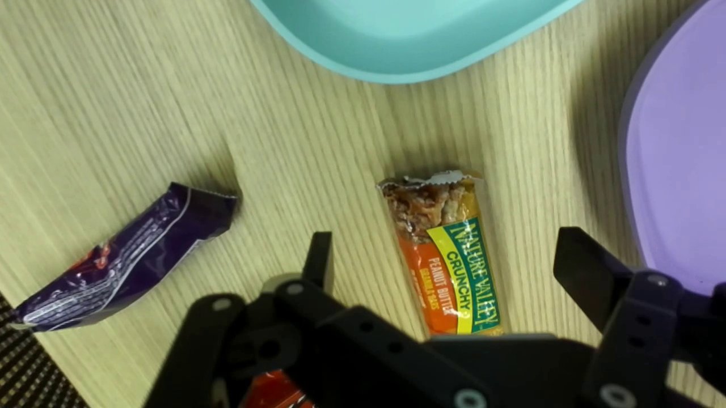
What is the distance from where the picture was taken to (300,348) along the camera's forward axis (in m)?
0.115

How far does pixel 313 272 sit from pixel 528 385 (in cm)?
6.8

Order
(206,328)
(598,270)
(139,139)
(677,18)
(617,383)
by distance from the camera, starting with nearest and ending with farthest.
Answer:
(617,383)
(206,328)
(598,270)
(677,18)
(139,139)

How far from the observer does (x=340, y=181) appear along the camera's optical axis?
0.720 ft

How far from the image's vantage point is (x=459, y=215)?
0.664ft

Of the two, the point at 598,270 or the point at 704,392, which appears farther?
the point at 704,392

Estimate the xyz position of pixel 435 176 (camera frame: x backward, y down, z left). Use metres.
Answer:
(-0.202, -0.014, -0.034)

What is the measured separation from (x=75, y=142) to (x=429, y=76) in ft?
0.608

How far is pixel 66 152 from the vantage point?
220mm

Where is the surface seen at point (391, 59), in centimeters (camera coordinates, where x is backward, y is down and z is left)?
(-18.3, -6.4, -1.1)

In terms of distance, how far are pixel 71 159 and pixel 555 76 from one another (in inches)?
9.80

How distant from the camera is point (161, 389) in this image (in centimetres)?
8.2

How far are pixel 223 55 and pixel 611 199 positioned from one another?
0.207 m

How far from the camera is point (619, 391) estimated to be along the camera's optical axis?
7.2cm

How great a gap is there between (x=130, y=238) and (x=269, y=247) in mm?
70

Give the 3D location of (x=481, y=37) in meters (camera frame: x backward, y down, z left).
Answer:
(-0.183, -0.073, -0.051)

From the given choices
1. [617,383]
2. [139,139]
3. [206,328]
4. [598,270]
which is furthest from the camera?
[139,139]

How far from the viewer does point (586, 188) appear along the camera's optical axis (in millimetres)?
214

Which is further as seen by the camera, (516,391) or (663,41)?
(663,41)

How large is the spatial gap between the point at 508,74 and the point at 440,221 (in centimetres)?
7.6

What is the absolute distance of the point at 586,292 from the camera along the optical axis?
0.139 metres

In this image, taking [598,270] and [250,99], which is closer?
[598,270]

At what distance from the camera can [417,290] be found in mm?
226
